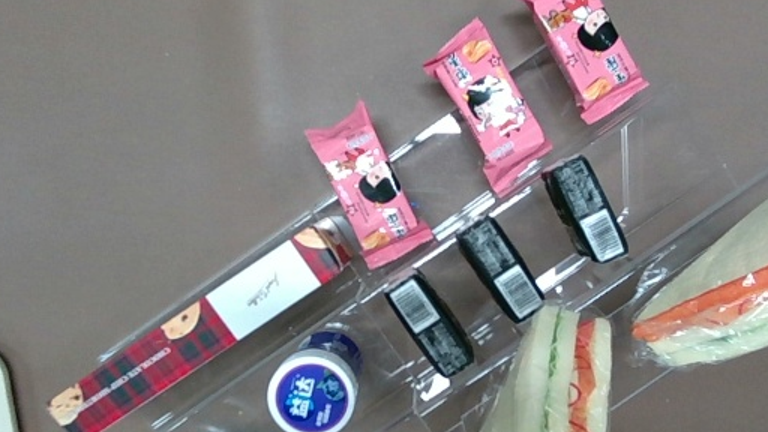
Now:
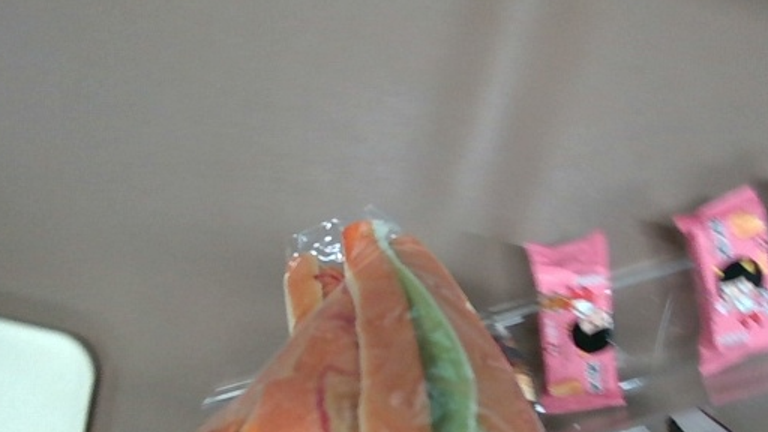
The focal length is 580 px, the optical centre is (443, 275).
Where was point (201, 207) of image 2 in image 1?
[44, 199]
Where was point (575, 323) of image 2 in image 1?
[360, 180]
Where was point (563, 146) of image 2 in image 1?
[326, 44]
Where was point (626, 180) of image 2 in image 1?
[390, 55]
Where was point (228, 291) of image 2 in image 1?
[92, 262]
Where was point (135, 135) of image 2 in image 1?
out of view
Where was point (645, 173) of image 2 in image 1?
[405, 43]
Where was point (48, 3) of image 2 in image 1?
out of view
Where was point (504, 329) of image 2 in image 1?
[331, 216]
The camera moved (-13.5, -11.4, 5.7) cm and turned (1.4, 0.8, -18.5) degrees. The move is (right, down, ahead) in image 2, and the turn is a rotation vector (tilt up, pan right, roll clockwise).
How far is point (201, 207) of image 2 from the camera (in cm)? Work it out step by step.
Match in image 1: (44, 199)
Lens distortion: small
Without the rotation = (44, 199) rotated by (-1.4, -0.8, 18.5) degrees = (77, 88)
Disparity in x = 77 - 201 = -124 px
Pixels from centre = 77 - 443 = -366 px
Depth = (focal length * move right - pixels from centre * move ahead) / disparity = (580 * (-13.5) - (-366) * 5.7) / (-124) = (-7830 - (-2086.2)) / (-124) = -5743.8 / (-124) = 46.3 cm
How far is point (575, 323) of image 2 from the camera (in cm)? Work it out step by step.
Match in image 1: (360, 180)
Lens distortion: small
Without the rotation = (360, 180) rotated by (-1.4, -0.8, 18.5) degrees = (384, 171)
Disparity in x = 384 - 575 = -191 px
Pixels from centre = 384 - 443 = -59 px
Depth = (focal length * move right - pixels from centre * move ahead) / disparity = (580 * (-13.5) - (-59) * 5.7) / (-191) = (-7830 - (-336.3)) / (-191) = -7493.7 / (-191) = 39.2 cm
